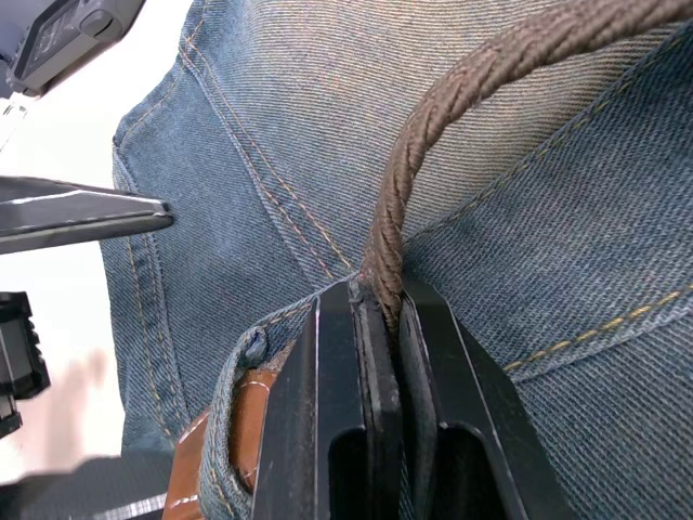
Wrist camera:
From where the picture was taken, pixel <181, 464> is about 0.096 m away.
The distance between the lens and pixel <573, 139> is 0.091 m.
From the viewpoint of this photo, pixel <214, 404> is 0.095 m away.
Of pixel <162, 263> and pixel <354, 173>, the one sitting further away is pixel <162, 263>.
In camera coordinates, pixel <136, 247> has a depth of 0.181 m.
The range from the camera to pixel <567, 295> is 0.086 m.
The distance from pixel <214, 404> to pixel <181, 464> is 0.016 m.
